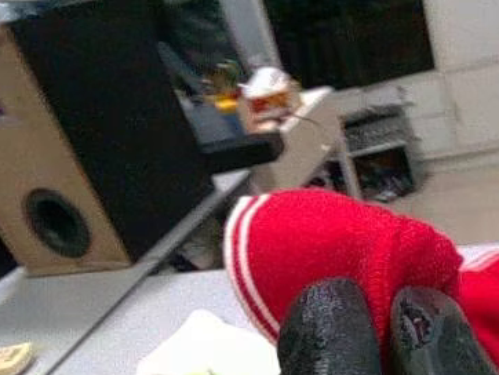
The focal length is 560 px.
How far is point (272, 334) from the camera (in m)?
0.11
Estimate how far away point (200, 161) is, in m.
0.93
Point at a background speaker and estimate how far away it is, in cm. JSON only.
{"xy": [58, 116], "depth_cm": 68.8}
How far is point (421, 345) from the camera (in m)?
0.07
